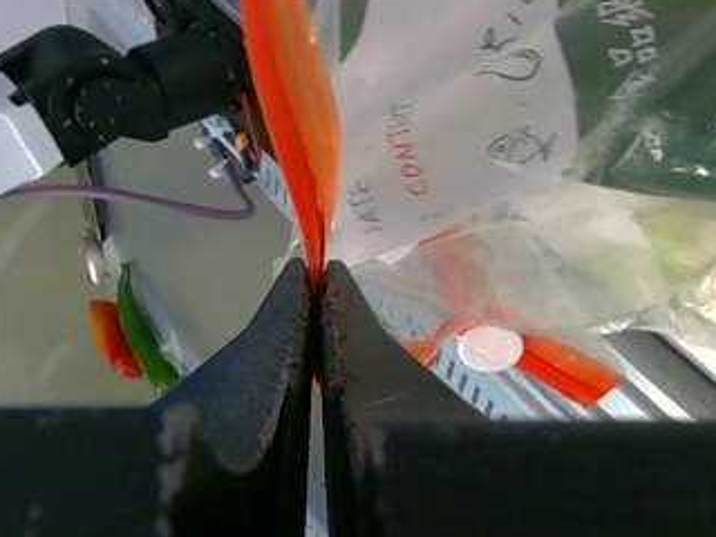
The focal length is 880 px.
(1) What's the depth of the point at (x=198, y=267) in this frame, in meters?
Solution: Looks like 0.849 meters.
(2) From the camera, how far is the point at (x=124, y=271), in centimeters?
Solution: Maybe 105.5 centimeters.
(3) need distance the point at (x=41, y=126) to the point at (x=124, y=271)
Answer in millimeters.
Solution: roughly 552 millimeters
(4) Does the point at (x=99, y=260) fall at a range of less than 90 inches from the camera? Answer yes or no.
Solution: Yes
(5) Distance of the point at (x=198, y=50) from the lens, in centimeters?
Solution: Roughly 57.3 centimeters from the viewpoint.
